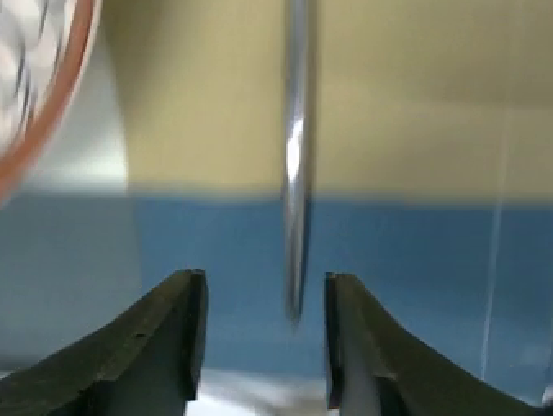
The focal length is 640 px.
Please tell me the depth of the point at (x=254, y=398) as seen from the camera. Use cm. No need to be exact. 25 centimeters, roughly.
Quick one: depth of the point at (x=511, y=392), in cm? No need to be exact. Estimated at 23 centimeters.
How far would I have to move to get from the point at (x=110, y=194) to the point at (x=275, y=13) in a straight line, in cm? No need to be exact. Looks like 9 centimeters.
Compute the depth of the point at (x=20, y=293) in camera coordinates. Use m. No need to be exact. It's roughly 0.25 meters from the lens.
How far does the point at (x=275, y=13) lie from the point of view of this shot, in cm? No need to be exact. Maybe 19 centimeters.
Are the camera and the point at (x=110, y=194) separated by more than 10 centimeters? yes
